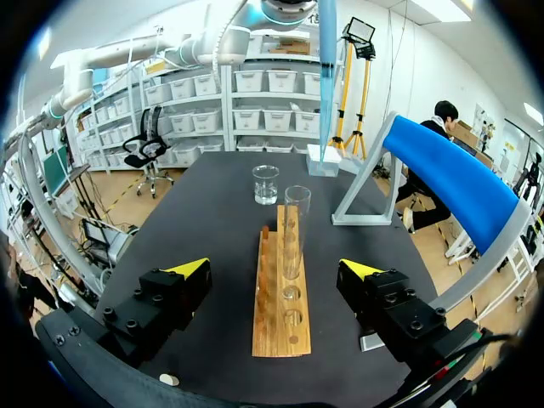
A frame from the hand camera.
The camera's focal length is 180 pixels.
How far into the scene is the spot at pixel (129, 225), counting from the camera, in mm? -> 1330 mm.
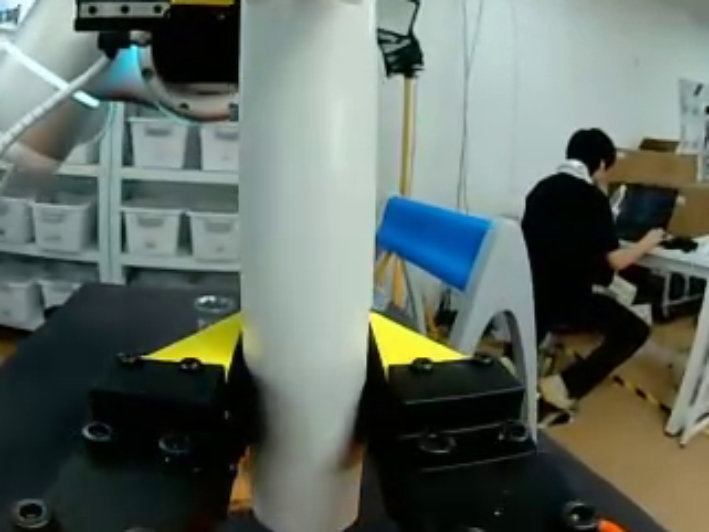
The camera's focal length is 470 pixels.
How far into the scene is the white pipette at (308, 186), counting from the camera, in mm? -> 79 mm.
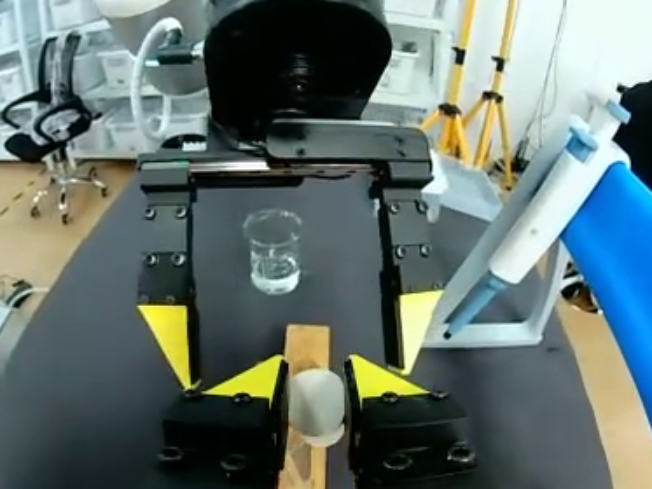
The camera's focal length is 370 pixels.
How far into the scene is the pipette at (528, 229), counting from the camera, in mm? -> 216 mm.
